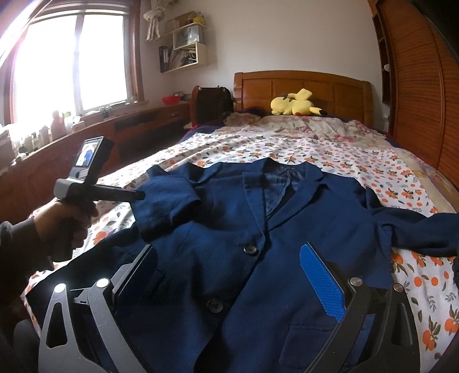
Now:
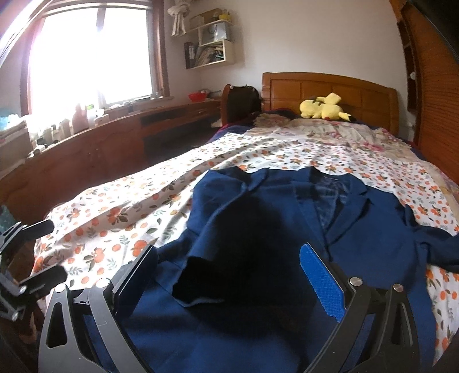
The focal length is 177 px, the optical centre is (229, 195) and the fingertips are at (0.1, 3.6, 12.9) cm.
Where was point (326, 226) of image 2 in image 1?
[270, 212]
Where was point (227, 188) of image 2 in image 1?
[176, 182]
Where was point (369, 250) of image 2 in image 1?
[317, 234]
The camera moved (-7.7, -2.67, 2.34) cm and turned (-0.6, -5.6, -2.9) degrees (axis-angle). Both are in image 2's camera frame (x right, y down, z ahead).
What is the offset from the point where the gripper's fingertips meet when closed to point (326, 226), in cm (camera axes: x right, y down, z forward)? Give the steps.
In image 1: (270, 212)
Lens distortion: too large to triangulate
Depth by eye ≈ 30.2 cm
Right of the camera ≈ 18.8 cm
Down from the camera ≈ 6.2 cm
From the fingertips = (right, down, depth) - fingertips = (18.8, 6.2, 30.2) - (0.1, 3.6, 12.9) = (18.7, 2.6, 17.3) cm
Would the fingertips close on that exact spot? no
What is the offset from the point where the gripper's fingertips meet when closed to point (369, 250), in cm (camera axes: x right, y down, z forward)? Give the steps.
In image 1: (317, 234)
Lens distortion: too large to triangulate
Depth by eye ≈ 22.4 cm
Right of the camera ≈ 24.5 cm
Down from the camera ≈ 9.8 cm
From the fingertips = (right, down, depth) - fingertips = (24.5, 9.8, 22.4) - (0.1, 3.6, 12.9) = (24.4, 6.2, 9.5) cm
Would the fingertips close on that exact spot? no
